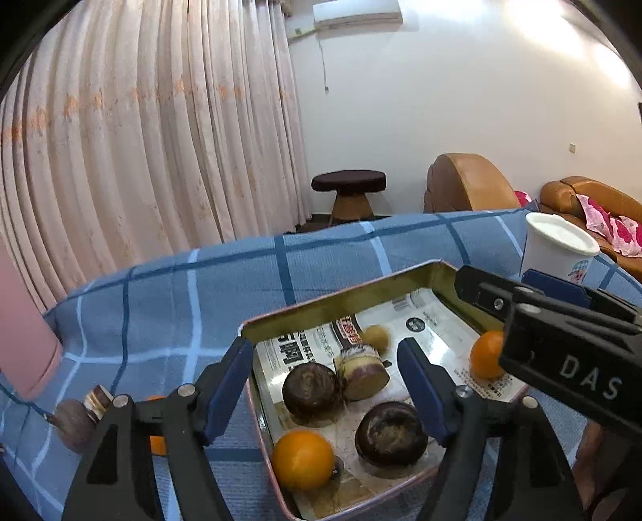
the spot at pixel (342,192) camera distance (meters): 1.94
viewer distance to the spot at pixel (391,190) (meters): 2.31
depth reading for the spot at pixel (190,99) (meters): 0.94
more distant of the spot at pixel (390,97) / the spot at pixel (187,145): spot at pixel (390,97)
the spot at pixel (214,309) camera range (meters): 0.24
d(the spot at pixel (340,120), the spot at pixel (187,145)) (meters): 1.61
